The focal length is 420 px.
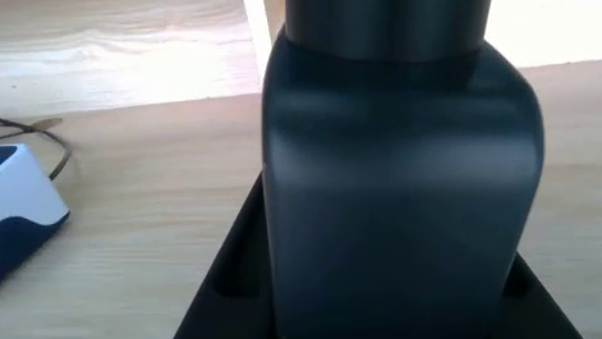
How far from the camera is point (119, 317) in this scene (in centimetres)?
25.3

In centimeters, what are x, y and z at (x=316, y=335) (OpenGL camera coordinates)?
(0.3, -2.8, -6.9)

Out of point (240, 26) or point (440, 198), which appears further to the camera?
point (240, 26)

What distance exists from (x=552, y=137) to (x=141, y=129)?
0.454m

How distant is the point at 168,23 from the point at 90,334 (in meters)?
0.403

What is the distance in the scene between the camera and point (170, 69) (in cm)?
56.8

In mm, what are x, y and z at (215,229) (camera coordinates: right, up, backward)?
(-63, -45, -318)

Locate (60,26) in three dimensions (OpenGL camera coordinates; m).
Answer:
(-0.303, 0.181, -0.558)

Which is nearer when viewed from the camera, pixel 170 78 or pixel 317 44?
pixel 317 44

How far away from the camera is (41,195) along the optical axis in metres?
0.335

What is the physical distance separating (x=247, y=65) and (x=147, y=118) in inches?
5.72

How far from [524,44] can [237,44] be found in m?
0.341

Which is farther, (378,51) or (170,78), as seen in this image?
(170,78)

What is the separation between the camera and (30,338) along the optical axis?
0.250 m

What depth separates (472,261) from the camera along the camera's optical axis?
60mm

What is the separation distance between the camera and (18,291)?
290 mm

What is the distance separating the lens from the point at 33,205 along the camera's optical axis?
328 mm

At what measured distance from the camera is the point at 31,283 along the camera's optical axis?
0.295 meters

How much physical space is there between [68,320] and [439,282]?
0.264m

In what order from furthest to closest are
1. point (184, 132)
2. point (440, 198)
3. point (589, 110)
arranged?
point (184, 132), point (589, 110), point (440, 198)

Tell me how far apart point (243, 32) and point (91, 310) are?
372 millimetres

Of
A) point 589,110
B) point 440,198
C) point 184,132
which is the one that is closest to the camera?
point 440,198

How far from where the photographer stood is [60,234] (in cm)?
34.5
